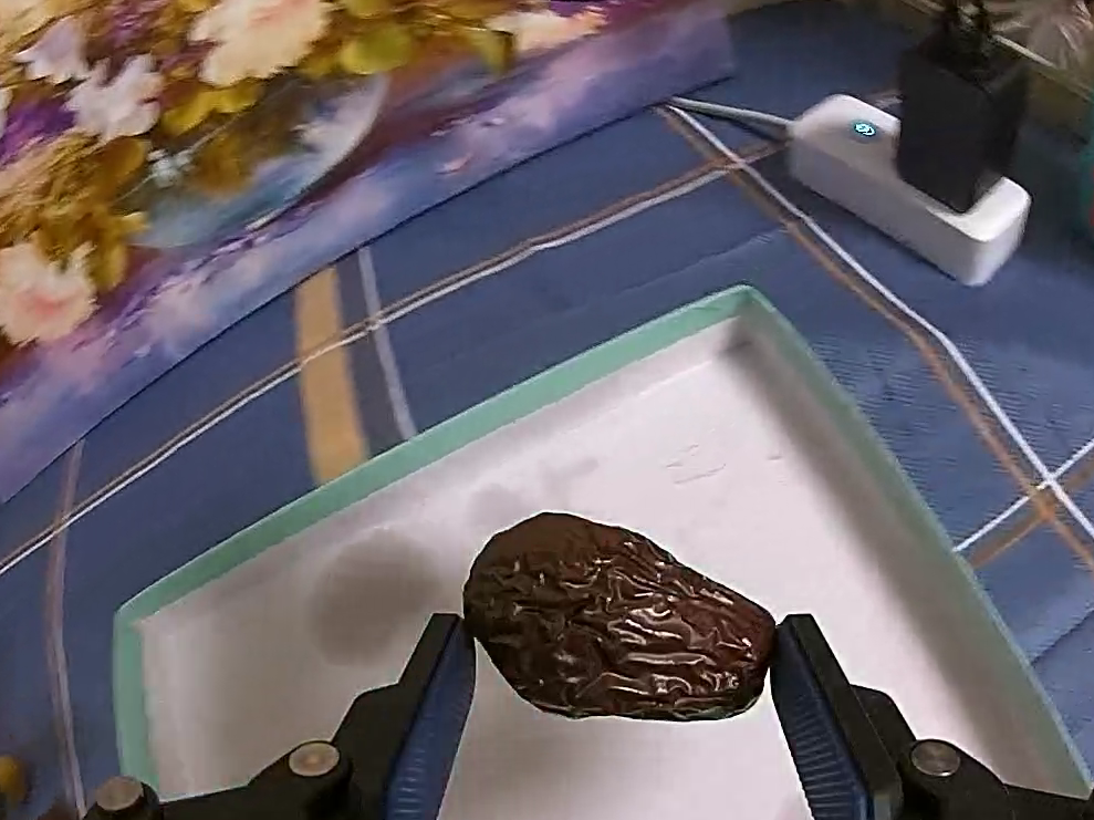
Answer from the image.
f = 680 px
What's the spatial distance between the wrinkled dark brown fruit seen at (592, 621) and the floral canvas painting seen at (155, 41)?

Roughly 35.3 cm.

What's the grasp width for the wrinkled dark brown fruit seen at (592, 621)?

I'd put it at 3.3 cm.

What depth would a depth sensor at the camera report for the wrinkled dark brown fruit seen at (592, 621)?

About 11.0 cm from the camera.

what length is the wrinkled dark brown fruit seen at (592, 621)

My estimate is 5.4 cm.

